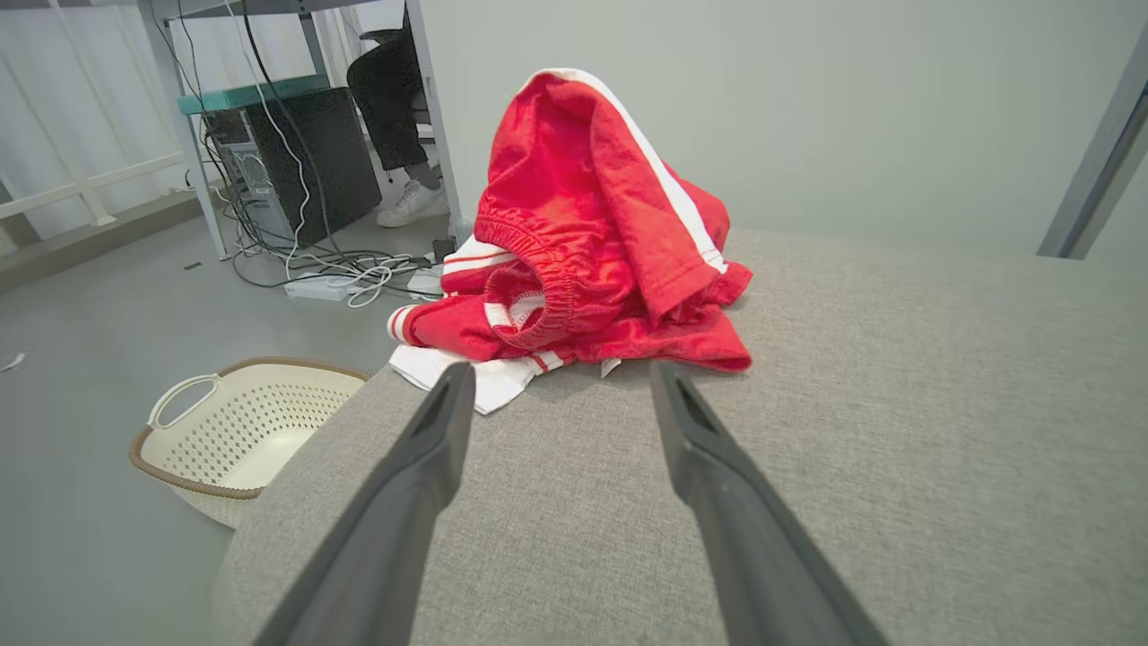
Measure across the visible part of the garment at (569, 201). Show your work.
True size ≈ 18.7 cm
Opposite edges: (568, 363), (571, 69)
Size in the image = √((571 - 568)² + (363 - 69)²) = 294 px
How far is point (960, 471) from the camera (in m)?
0.190
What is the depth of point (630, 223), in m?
0.254
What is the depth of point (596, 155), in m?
0.273
